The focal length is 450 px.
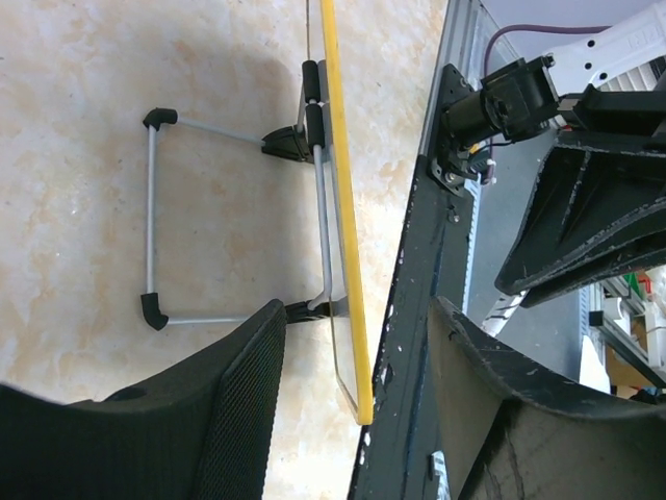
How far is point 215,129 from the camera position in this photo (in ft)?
1.189

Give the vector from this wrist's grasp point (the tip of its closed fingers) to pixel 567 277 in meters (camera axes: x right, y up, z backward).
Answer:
(0.109, 0.006, -0.068)

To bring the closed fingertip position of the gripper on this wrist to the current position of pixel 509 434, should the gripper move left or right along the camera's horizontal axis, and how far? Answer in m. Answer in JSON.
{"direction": "right", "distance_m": 0.018}

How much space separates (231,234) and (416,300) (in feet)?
0.748

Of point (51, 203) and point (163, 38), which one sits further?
point (163, 38)

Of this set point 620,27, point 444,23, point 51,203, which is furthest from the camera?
point 444,23

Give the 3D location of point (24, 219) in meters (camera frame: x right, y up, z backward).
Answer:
(-0.180, 0.018, -0.271)

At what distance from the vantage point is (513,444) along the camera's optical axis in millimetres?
63

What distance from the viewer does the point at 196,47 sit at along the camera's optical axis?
1.214 ft

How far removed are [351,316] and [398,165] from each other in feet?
1.233

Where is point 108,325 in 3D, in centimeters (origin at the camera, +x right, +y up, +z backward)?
(-14.1, -4.7, -28.9)

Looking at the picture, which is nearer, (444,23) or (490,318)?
(490,318)

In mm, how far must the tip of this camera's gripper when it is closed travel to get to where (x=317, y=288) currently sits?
259

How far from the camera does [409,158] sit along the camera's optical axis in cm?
54.0

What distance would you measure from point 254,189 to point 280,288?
0.086 meters

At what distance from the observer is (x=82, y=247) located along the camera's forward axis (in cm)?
28.8

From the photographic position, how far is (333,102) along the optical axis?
191 mm

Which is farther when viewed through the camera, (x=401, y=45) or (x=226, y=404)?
(x=401, y=45)

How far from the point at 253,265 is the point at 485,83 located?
35.6 cm

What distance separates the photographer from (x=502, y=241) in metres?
0.646

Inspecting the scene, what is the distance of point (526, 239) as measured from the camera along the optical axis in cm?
23.0

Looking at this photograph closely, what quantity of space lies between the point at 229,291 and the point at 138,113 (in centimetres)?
14.4

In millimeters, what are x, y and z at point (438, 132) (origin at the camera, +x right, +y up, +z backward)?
(138, 152, -577)

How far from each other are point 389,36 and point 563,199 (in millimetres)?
421

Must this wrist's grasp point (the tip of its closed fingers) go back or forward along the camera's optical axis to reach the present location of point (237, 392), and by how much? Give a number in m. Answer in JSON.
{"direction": "back", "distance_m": 0.063}

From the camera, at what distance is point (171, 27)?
35.9cm

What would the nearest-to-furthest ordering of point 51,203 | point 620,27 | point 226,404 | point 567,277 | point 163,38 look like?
1. point 226,404
2. point 567,277
3. point 51,203
4. point 163,38
5. point 620,27
